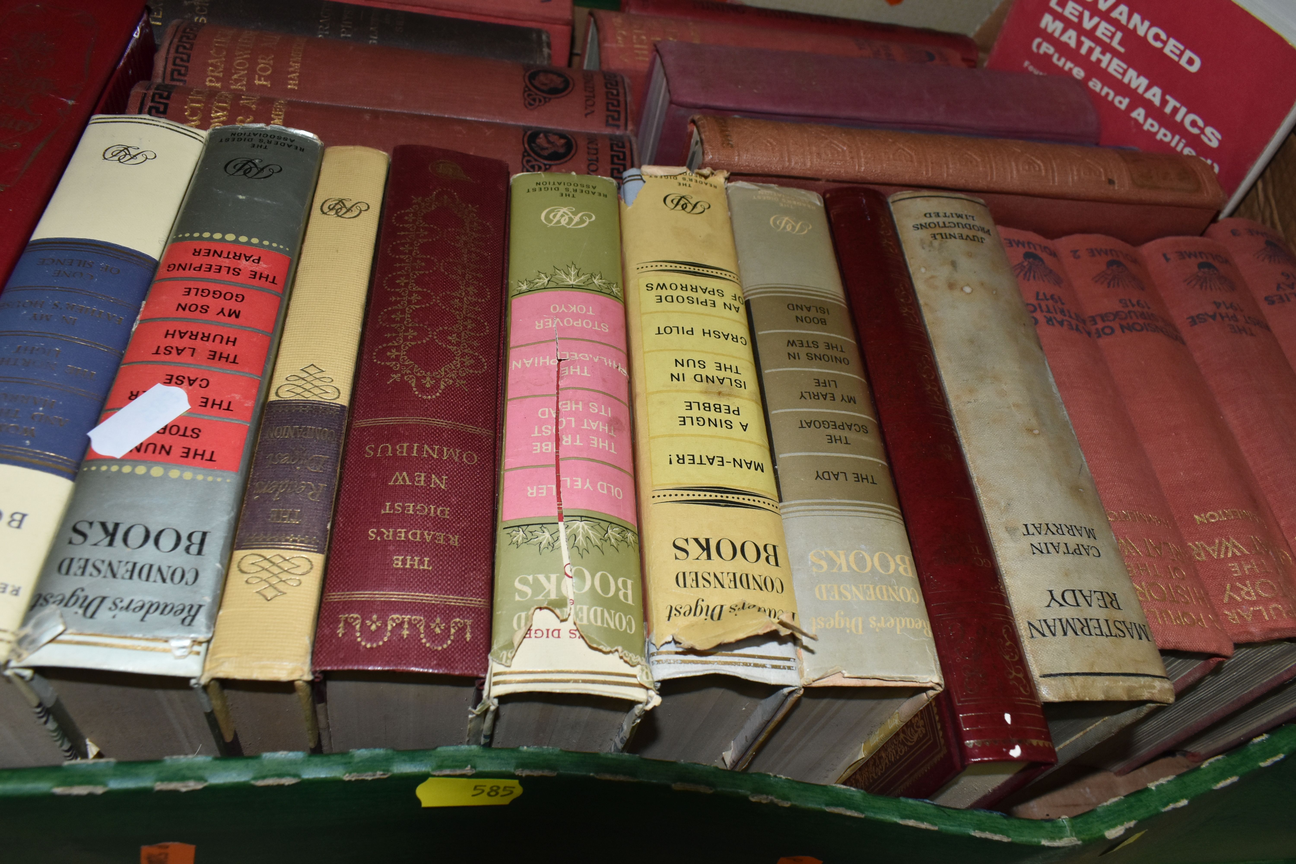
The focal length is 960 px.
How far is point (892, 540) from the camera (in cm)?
31.4
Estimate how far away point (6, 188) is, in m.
0.328
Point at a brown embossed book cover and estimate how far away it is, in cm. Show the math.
Location: (940, 540)
Endpoints: (867, 193), (986, 805)
Apparent size = √((986 − 867)² + (805 − 193)²) = 623 px
Real size ≈ 20.3 cm
Depth = focal length × real size / apparent size = 960 × 20.3 / 623 = 31.3 cm
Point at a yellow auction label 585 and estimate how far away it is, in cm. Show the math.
Location: (467, 792)
Endpoints: (413, 792), (521, 790)
Apparent size = √((521 − 413)² + (792 − 790)²) = 108 px
Real size ≈ 3.1 cm
Depth = focal length × real size / apparent size = 960 × 3.1 / 108 = 27.6 cm
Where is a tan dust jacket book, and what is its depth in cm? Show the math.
Location: (303, 434)
Endpoints: (253, 679), (358, 146)
Apparent size = √((358 − 253)² + (679 − 146)²) = 543 px
Real size ≈ 16.8 cm
Depth = focal length × real size / apparent size = 960 × 16.8 / 543 = 29.7 cm
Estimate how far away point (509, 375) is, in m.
0.325
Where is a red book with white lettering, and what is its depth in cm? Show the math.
Location: (1116, 456)
Endpoints: (1019, 231), (1205, 654)
Apparent size = √((1205 − 1019)² + (654 − 231)²) = 462 px
Real size ≈ 17.0 cm
Depth = focal length × real size / apparent size = 960 × 17.0 / 462 = 35.3 cm
